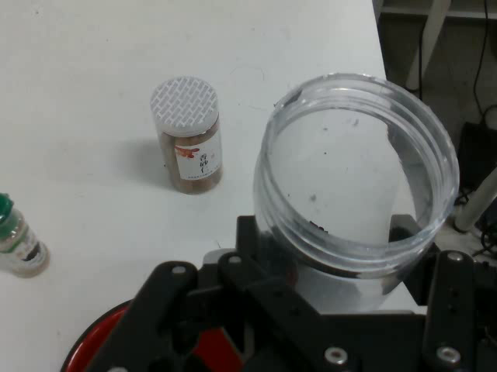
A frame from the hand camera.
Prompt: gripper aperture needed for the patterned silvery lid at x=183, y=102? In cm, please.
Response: 6 centimetres

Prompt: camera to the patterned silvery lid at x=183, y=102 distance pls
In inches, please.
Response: 17 inches

